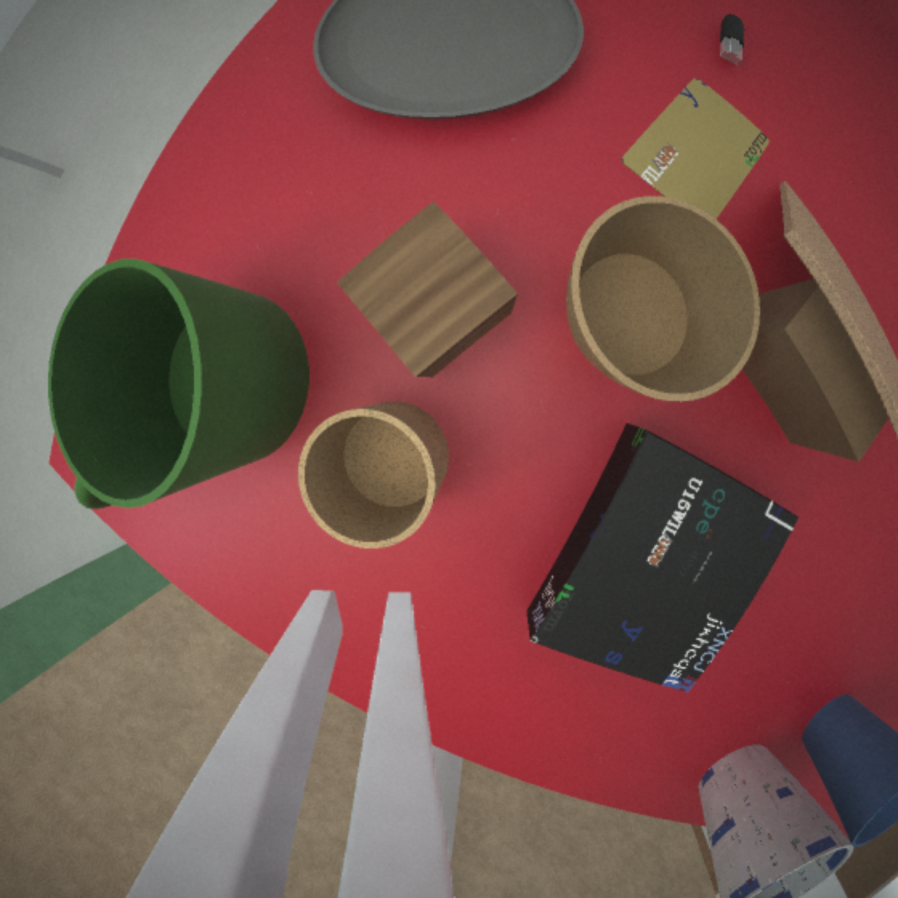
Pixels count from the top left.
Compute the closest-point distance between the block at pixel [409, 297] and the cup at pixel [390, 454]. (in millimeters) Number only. 15
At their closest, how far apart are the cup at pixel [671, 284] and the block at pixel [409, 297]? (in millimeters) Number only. 18
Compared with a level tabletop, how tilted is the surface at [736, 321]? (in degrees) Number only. 84
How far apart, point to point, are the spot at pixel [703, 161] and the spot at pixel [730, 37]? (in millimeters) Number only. 100
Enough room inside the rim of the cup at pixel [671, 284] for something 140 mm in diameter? no
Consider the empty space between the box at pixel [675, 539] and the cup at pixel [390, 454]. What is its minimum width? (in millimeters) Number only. 64
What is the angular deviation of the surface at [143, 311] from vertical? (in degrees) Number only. 0
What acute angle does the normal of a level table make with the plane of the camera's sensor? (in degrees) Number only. 79
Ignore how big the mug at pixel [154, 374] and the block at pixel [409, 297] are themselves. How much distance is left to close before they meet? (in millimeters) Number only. 37
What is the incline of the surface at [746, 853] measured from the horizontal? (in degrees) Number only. 84
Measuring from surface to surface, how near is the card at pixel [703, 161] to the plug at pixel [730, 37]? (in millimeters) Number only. 28
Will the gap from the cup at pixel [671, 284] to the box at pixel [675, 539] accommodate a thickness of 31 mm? no
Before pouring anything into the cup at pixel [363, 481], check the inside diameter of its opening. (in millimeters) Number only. 45
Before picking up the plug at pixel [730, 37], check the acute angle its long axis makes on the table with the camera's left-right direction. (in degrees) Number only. 72
